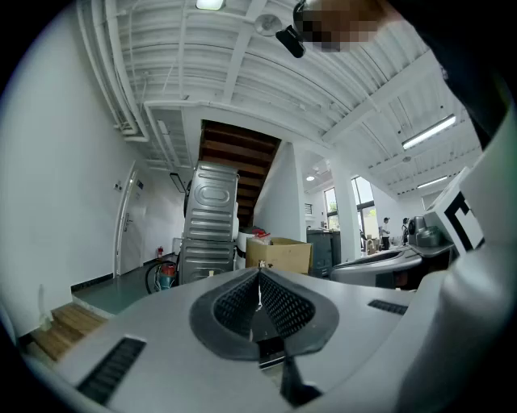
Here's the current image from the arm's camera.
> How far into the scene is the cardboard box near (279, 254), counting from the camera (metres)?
Maybe 1.026 metres.
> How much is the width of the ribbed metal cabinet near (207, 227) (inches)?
Somewhere near 18.3 inches.
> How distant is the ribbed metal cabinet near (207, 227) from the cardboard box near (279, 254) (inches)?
Best guess: 28.2 inches.
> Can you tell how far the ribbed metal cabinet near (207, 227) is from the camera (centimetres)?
About 111.1 centimetres.
